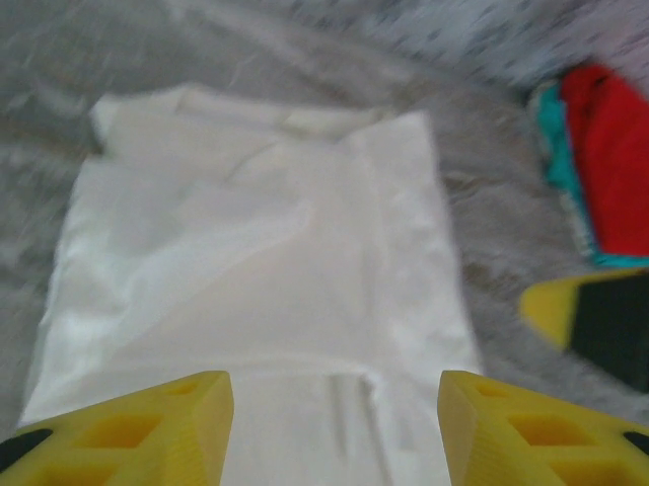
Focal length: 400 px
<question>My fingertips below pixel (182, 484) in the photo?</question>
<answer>no</answer>
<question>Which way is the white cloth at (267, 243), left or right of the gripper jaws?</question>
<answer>left</answer>
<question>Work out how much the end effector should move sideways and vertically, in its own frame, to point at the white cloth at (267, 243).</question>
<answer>left 0.04 m, then down 0.04 m</answer>
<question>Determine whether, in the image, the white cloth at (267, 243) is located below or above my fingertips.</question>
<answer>above</answer>
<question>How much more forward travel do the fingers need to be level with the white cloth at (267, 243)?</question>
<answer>0.17 m</answer>
